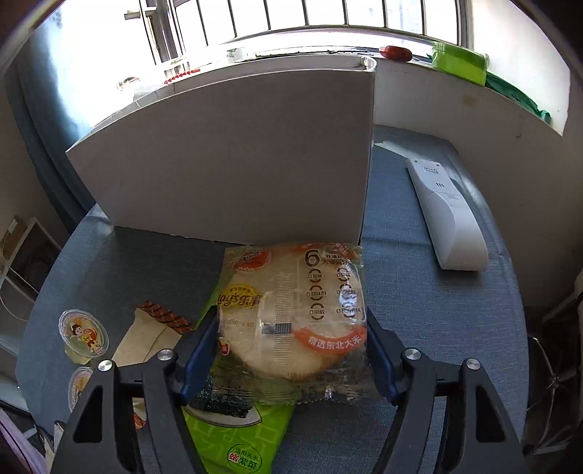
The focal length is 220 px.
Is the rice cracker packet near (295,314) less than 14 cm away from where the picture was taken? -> yes
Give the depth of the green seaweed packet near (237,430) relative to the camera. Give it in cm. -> Maybe 8.2 cm.
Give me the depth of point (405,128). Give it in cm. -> I'd estimate 29.6 cm.
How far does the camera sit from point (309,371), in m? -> 0.084 m or so.
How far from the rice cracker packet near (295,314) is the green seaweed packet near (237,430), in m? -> Straight line: 0.068 m.
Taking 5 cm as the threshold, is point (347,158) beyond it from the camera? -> yes
